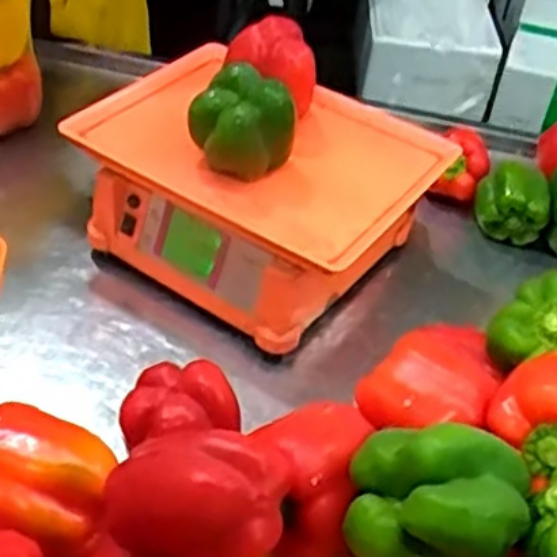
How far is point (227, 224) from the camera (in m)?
0.77
